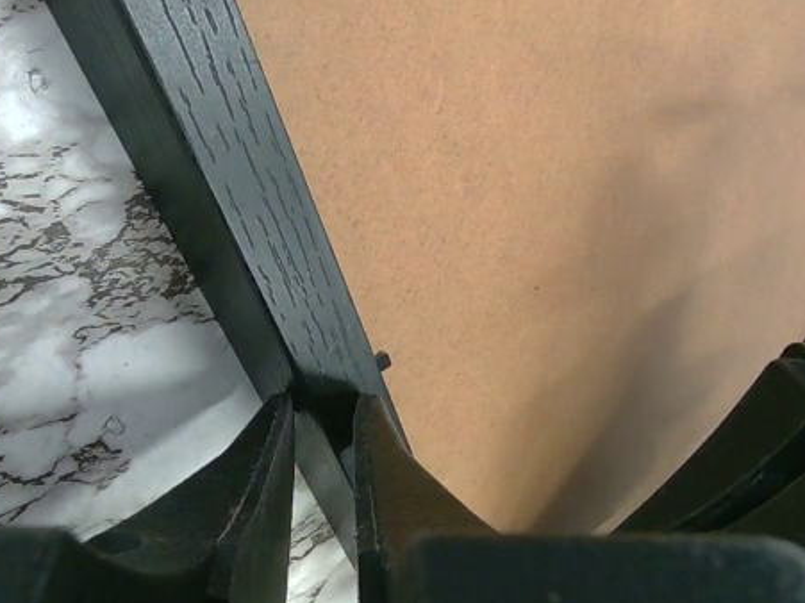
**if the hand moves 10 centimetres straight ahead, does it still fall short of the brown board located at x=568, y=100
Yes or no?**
no

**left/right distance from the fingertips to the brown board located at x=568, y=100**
Laterally, the brown board located at x=568, y=100 lies away from the gripper tips by 64 millimetres to the right.

